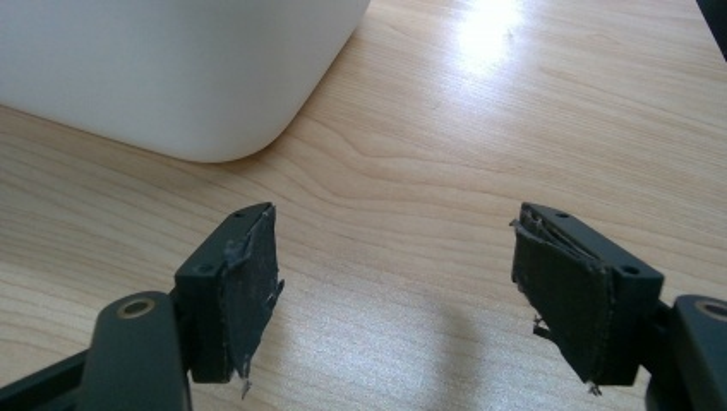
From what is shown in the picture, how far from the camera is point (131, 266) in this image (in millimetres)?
126

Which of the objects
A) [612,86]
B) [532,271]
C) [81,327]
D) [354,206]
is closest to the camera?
[532,271]

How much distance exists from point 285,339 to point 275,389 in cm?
1.4

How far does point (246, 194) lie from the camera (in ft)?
0.485

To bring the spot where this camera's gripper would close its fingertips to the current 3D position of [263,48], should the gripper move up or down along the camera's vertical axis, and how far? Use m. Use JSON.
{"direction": "up", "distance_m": 0.056}

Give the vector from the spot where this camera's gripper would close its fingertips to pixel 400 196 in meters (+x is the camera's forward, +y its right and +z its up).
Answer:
(0.042, 0.007, 0.010)

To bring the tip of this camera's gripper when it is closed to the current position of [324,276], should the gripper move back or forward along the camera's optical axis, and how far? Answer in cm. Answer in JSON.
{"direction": "forward", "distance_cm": 1.8}

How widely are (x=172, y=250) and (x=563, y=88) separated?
8.48 inches

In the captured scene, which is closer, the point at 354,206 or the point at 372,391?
the point at 372,391

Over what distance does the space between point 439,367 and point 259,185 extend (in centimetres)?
9.5

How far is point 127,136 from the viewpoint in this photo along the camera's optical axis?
0.480 ft

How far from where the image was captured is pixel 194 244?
13.3 centimetres

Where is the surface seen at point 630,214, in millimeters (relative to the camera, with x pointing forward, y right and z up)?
(161, 116, -4)

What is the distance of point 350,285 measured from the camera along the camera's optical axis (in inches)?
5.11

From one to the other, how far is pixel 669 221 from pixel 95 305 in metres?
0.224

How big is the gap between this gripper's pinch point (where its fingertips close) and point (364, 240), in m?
0.030

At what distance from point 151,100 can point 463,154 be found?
0.419 feet

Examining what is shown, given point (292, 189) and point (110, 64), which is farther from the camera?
point (292, 189)

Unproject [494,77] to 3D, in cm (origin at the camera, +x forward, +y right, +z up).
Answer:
(21.0, 7.5, 7.2)

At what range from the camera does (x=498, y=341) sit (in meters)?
0.123

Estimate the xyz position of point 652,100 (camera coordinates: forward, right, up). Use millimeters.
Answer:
(213, 167, 61)

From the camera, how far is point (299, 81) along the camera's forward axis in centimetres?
14.8

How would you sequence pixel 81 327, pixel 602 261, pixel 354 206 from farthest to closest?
pixel 354 206 > pixel 81 327 > pixel 602 261

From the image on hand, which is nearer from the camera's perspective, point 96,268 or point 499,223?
point 96,268

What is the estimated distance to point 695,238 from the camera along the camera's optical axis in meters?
0.157

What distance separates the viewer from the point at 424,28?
0.235 metres
